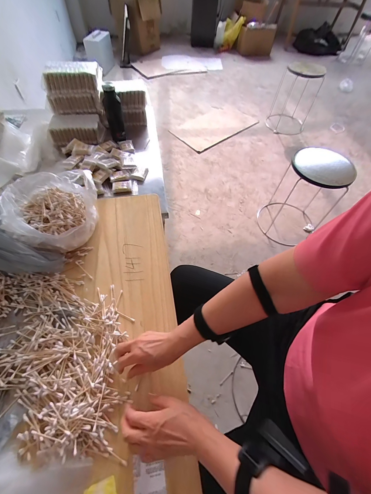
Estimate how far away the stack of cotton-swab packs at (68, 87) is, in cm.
92.3
